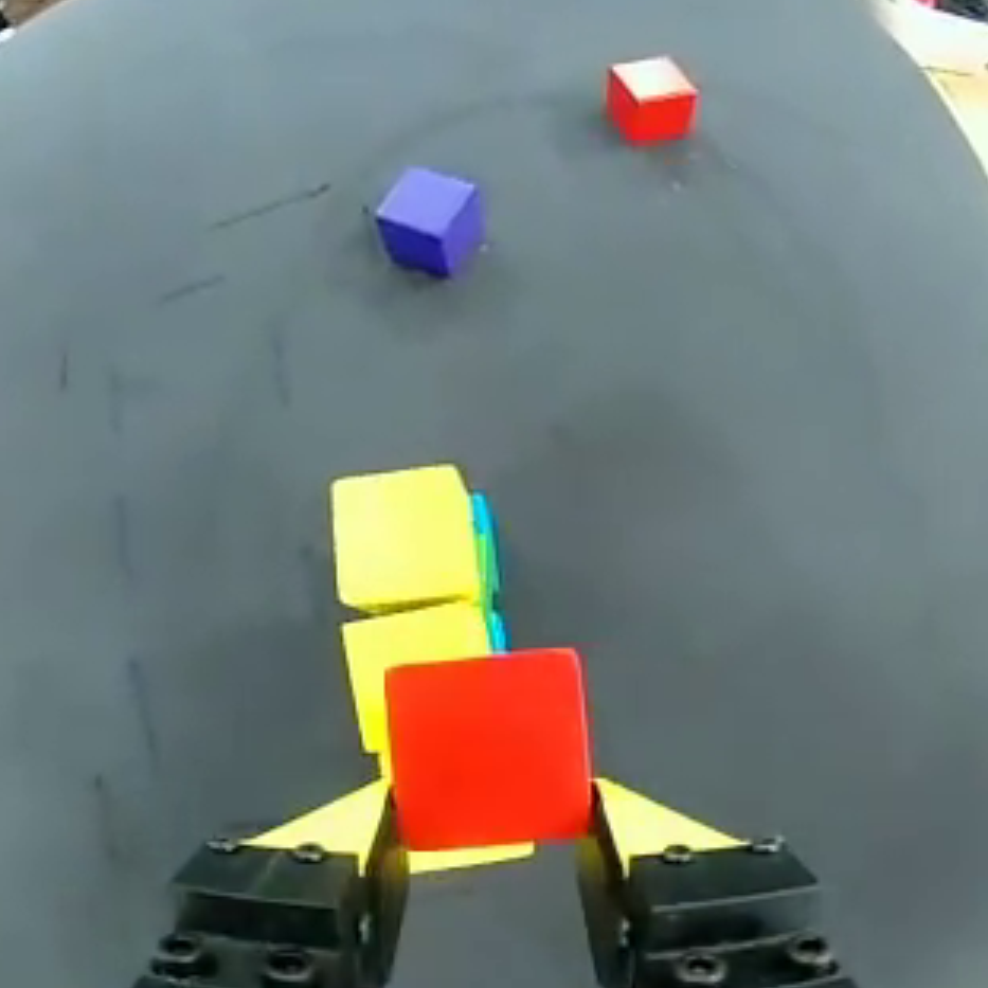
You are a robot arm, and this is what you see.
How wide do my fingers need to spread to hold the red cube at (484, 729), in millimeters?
31 millimetres.
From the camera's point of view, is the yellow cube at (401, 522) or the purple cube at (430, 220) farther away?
The purple cube.
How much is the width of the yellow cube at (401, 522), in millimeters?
33 millimetres.
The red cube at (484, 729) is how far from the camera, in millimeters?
103 millimetres.
